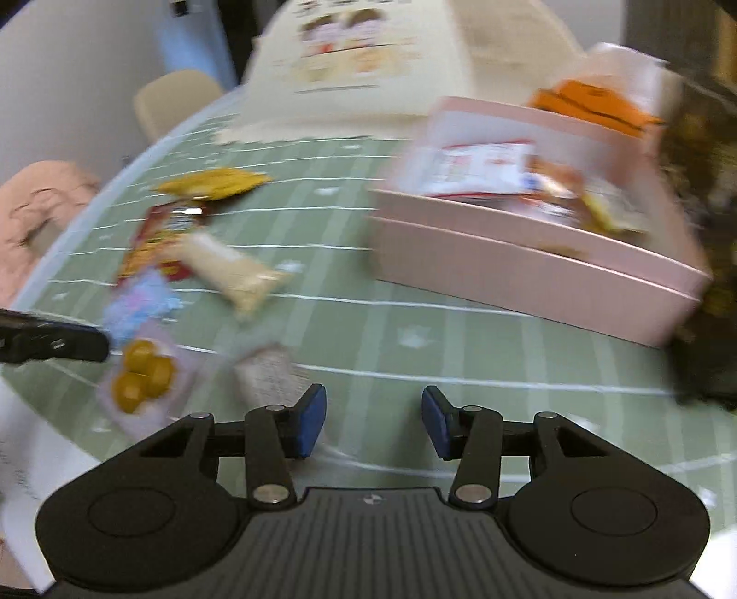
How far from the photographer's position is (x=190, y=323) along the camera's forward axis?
0.725ft

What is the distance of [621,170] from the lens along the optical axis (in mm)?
247

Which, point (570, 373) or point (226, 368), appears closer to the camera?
point (570, 373)

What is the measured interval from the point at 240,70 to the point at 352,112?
322.8 centimetres

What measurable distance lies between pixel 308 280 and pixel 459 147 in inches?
7.70

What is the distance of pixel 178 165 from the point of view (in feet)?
1.365

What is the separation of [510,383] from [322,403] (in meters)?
0.105

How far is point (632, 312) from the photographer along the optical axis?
156 mm

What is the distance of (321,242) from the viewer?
25.7 centimetres

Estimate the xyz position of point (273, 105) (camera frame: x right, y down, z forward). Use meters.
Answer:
(-0.141, -0.290, 0.406)

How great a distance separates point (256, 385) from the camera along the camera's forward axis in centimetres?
18.6

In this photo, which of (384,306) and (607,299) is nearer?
(607,299)

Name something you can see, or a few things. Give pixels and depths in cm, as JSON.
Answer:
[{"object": "green cloth", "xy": [461, 332], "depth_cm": 19.4}]

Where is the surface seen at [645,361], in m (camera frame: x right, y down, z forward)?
(0.171, 0.031, 0.164)

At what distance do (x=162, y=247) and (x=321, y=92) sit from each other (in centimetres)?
28.1

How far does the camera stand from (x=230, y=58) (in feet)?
7.622

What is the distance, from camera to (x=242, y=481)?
15.1 cm

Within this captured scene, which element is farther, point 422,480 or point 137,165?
point 137,165
